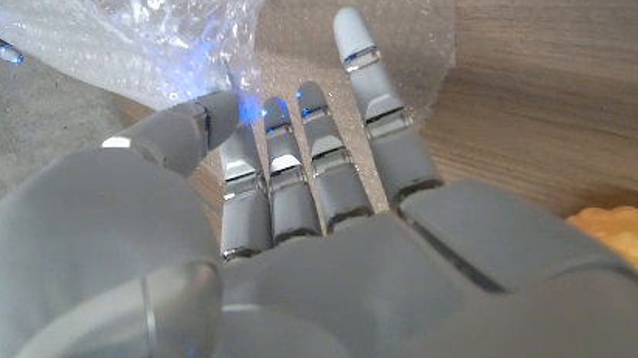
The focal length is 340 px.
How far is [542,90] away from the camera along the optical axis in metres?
0.232

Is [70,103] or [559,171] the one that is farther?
[70,103]

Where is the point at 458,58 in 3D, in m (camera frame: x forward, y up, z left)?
(0.250, 0.076, -0.091)

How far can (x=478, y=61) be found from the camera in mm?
245

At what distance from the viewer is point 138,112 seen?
749 millimetres

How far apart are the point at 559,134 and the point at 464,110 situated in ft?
0.176

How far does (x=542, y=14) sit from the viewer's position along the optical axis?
0.709 feet

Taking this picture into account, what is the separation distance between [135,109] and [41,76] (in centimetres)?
23.4

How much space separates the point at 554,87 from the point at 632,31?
0.038m

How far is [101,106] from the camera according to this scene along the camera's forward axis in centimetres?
83.0

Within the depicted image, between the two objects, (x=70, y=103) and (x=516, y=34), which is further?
(x=70, y=103)

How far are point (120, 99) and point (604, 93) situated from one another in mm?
903

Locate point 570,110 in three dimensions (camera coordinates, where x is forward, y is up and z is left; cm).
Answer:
(22.8, 3.8, -14.1)

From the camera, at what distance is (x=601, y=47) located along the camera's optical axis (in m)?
0.207

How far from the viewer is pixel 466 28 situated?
240mm

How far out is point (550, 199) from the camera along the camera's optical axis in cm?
25.5

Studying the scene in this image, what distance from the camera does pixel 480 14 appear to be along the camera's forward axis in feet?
0.765

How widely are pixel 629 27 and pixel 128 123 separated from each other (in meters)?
0.924

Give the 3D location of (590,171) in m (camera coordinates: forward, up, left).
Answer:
(0.234, 0.006, -0.155)

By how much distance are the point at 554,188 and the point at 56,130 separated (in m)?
0.968
